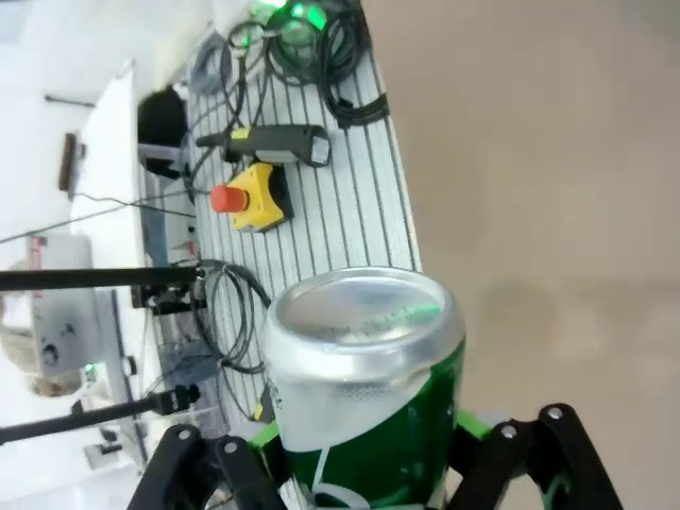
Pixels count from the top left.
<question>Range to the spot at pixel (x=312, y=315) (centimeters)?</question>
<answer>9.4cm.</answer>
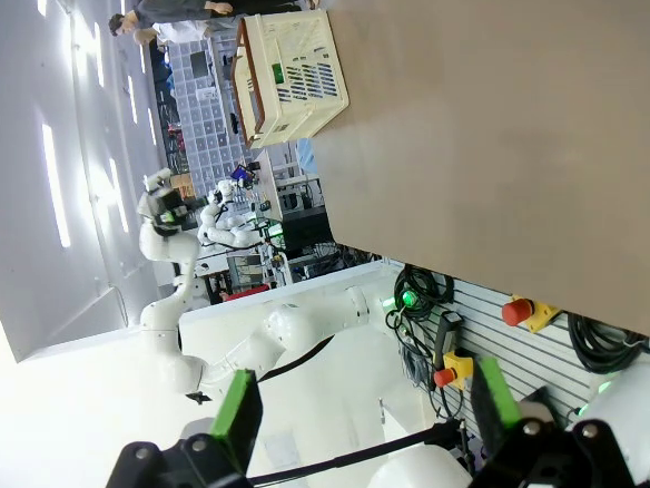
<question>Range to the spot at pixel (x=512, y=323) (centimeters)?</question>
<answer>53.8cm.</answer>
